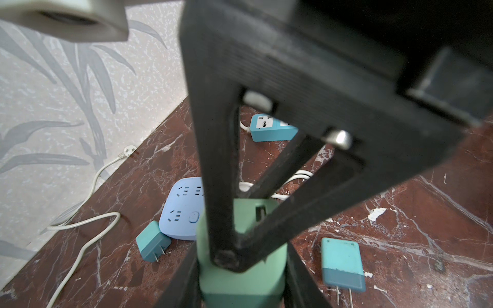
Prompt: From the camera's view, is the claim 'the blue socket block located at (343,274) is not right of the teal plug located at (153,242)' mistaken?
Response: yes

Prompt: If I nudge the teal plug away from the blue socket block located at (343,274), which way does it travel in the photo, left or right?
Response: left

